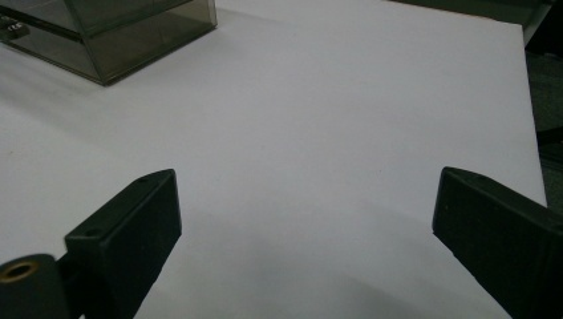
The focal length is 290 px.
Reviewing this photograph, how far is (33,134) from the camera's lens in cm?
17.6

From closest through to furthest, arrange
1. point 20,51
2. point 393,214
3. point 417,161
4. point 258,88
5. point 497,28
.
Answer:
1. point 393,214
2. point 417,161
3. point 258,88
4. point 20,51
5. point 497,28

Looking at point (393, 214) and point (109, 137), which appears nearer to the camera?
point (393, 214)

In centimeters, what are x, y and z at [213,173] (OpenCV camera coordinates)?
(-3.7, 0.8, 15.8)

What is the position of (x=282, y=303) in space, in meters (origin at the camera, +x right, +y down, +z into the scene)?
(0.000, 0.057, 0.113)

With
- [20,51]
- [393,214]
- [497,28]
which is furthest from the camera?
[497,28]

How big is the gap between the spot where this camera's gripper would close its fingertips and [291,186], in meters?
0.04

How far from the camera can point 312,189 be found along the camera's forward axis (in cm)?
15.2

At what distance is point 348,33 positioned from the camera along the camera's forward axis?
0.29m

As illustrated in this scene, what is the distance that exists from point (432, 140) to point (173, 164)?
0.16 meters

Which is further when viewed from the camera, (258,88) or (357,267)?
(258,88)

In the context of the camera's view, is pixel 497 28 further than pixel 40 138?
Yes

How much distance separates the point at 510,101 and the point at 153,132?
0.838ft

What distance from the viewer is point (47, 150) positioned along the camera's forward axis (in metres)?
0.17

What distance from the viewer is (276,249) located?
129 millimetres

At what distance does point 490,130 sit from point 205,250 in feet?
0.63

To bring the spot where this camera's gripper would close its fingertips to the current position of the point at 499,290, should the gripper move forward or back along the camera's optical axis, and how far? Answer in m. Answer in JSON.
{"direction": "back", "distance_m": 0.043}

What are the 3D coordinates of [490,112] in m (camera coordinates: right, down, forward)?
(0.149, -0.033, 0.204)

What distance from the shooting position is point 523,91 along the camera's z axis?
22.5 centimetres

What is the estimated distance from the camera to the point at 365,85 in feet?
0.74

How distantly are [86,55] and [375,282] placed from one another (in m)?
0.23

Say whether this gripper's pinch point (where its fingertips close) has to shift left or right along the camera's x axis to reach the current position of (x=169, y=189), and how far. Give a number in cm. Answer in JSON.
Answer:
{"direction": "left", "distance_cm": 4.2}

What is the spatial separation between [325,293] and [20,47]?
1.015 ft

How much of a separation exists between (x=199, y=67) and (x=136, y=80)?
5.0 centimetres

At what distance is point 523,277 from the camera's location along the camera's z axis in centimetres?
6.4

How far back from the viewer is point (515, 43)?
11.26 inches

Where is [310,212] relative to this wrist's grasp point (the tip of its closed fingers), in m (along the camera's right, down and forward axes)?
(0.005, 0.019, 0.030)
